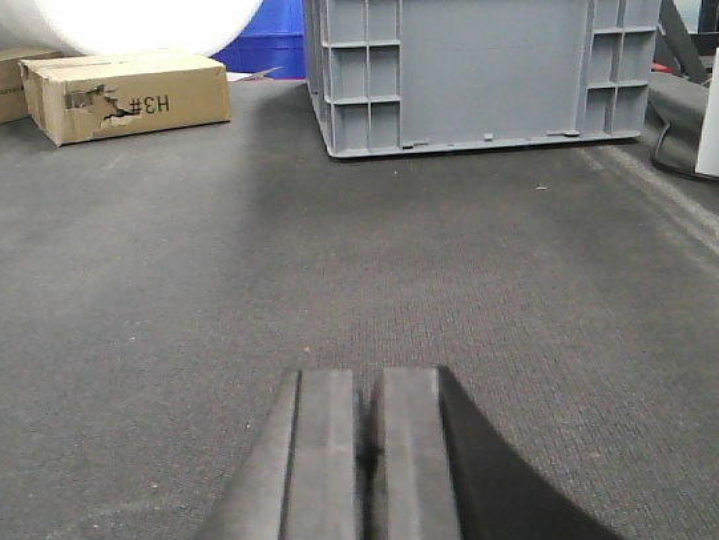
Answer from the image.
camera-nearest of point (218, 250) and point (533, 463): point (533, 463)
camera-nearest of point (395, 208) and point (375, 434): point (375, 434)
camera-nearest of point (80, 436) and point (290, 28): point (80, 436)
point (207, 39) camera range: 121.8cm
